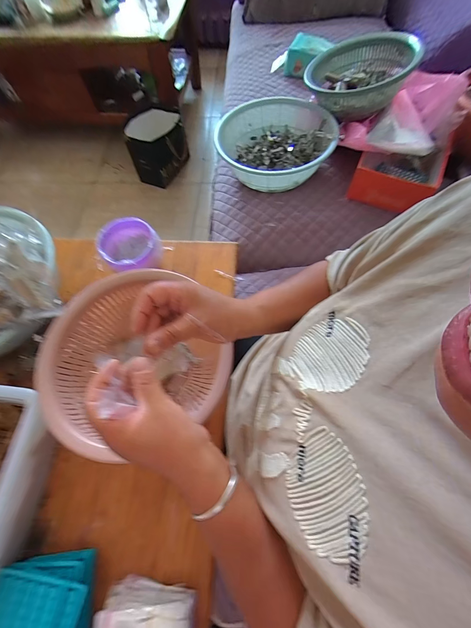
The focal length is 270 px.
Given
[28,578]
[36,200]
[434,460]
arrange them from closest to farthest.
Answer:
1. [434,460]
2. [28,578]
3. [36,200]

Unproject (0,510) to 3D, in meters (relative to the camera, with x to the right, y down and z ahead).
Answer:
(-0.325, 0.271, 0.366)

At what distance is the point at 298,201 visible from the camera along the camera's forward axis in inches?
29.20

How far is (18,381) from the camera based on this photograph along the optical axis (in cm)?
49.2

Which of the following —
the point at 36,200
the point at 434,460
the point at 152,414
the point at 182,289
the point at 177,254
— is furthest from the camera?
the point at 36,200

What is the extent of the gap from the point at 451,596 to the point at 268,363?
326 millimetres

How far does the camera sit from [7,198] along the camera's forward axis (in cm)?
153.6

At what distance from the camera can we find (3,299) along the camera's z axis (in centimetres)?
41.7

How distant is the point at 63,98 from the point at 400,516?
1965 millimetres

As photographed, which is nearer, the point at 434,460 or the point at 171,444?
the point at 434,460

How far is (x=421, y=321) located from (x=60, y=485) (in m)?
0.560

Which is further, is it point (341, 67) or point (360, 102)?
point (341, 67)

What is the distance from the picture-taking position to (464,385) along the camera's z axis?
90 millimetres

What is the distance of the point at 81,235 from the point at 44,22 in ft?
2.905

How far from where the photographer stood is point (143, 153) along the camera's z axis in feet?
4.207

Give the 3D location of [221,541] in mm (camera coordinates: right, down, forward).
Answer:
(-13, 208, 242)

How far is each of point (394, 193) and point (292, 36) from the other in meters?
0.889

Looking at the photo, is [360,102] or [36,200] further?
[36,200]

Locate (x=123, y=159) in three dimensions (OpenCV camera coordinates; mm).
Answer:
(-634, -874, 1497)

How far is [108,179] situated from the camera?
1.463m

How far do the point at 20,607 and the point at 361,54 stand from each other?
4.248ft

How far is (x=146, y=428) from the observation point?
0.234 meters

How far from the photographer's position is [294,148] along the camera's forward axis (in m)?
0.744
